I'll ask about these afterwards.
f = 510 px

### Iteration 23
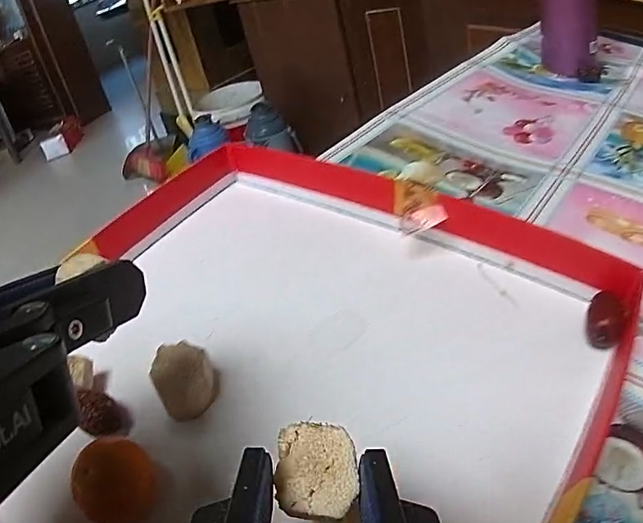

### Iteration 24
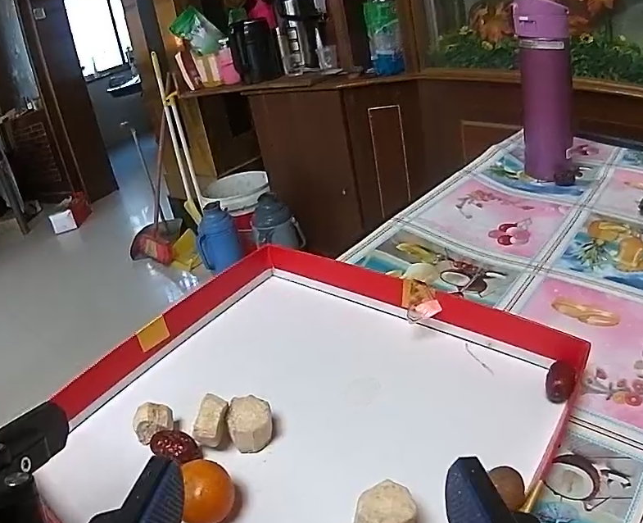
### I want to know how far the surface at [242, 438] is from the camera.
~25.3 centimeters

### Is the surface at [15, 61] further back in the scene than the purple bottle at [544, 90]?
yep

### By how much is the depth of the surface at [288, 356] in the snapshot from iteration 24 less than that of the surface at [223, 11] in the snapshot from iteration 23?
159.4 centimeters

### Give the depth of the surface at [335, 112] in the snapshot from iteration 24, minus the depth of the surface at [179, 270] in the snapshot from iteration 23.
127.2 centimeters

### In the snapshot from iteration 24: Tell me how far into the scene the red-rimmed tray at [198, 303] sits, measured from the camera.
~36.4 centimeters

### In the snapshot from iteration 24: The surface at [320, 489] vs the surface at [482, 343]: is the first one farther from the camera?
nope

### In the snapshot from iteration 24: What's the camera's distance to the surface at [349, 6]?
~150.0 centimeters

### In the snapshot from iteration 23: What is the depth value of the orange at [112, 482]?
~14.9 centimeters

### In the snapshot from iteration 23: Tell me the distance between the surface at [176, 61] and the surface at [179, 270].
~196.3 centimeters

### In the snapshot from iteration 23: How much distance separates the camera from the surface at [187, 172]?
~30.7 centimeters

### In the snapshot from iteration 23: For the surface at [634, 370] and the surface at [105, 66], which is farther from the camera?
the surface at [105, 66]

